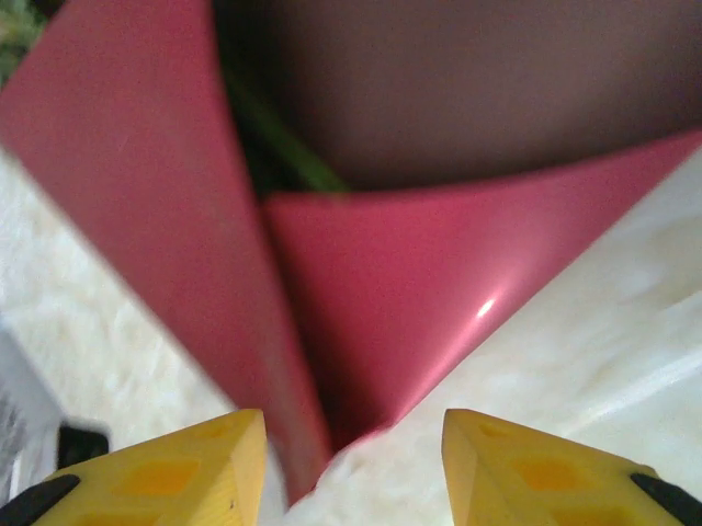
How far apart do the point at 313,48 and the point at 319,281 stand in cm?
10.8

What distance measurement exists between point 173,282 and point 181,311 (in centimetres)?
2.3

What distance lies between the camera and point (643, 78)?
0.422 feet

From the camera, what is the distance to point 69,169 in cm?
31.0

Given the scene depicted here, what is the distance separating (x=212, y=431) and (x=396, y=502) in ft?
0.735

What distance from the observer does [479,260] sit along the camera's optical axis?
16.5 cm

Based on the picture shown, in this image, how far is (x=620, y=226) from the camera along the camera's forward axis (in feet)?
0.475

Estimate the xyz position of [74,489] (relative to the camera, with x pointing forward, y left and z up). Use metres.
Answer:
(0.061, 0.039, -0.032)

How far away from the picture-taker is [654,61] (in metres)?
0.126

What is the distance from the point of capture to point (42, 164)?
0.331 metres

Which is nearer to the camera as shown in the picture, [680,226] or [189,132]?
[680,226]

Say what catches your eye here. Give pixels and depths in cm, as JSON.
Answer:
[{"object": "green stem", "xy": [275, 148], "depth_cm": 22.8}]

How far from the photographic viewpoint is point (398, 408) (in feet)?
0.710

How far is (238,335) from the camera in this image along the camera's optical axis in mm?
272

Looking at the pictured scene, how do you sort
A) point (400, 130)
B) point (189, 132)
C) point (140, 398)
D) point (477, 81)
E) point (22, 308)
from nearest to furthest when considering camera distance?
1. point (477, 81)
2. point (400, 130)
3. point (189, 132)
4. point (140, 398)
5. point (22, 308)

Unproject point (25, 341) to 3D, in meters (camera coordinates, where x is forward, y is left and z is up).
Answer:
(0.709, 0.541, -0.122)

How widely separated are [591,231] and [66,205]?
36.4cm

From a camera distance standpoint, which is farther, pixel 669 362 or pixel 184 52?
pixel 184 52
